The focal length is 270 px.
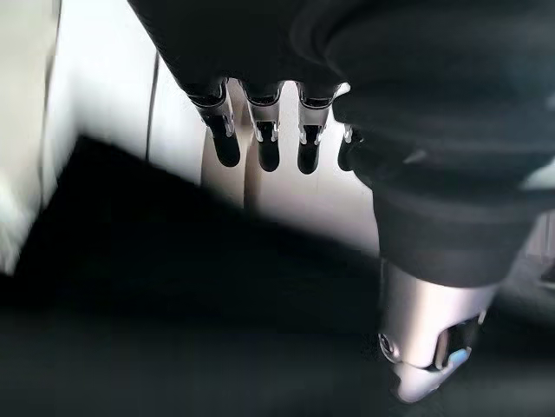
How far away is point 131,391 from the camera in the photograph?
14.7 cm

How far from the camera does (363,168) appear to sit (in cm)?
6.2

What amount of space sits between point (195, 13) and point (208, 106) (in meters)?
0.072

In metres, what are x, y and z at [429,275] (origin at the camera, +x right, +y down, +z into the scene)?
(0.031, 0.011, 0.059)

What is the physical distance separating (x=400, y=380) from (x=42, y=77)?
64.7cm

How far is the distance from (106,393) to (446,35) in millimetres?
202

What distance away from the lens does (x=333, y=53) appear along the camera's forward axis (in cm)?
5.5

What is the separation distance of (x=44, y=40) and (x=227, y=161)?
1.691 ft

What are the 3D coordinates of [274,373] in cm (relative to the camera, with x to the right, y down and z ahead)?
(-0.7, 8.0, 14.6)

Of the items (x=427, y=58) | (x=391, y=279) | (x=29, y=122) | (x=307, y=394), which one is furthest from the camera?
(x=29, y=122)

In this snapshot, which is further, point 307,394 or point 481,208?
point 307,394

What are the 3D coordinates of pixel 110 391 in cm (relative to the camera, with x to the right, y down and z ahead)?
(-9.6, 9.1, 14.8)

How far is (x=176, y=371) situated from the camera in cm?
15.3

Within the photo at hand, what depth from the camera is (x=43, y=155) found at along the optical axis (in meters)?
0.480

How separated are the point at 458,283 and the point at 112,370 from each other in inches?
7.17

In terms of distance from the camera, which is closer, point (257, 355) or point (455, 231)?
point (455, 231)

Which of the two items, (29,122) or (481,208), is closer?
(481,208)

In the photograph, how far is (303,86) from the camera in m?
0.115

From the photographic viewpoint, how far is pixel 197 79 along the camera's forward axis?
0.090m

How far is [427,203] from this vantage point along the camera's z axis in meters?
0.051

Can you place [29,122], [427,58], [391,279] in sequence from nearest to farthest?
[427,58], [391,279], [29,122]

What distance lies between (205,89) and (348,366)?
0.149 meters

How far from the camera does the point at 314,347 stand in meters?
0.156
